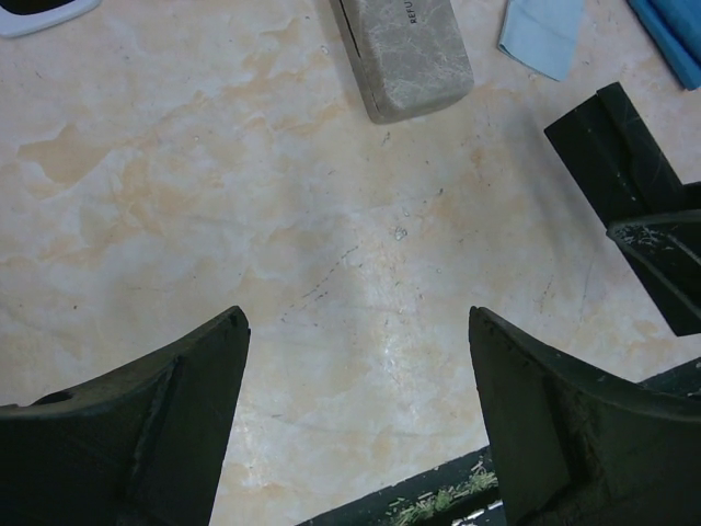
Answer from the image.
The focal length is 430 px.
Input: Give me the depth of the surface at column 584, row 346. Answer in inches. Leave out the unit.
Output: 13
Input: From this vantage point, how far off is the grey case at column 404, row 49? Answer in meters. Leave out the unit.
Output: 0.26
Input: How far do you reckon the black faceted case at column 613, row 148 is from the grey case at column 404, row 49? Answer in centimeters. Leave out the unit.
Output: 14
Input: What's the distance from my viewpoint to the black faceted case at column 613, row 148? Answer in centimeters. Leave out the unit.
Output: 26
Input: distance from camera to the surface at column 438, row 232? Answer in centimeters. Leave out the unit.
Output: 30
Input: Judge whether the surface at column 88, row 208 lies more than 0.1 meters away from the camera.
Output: Yes.
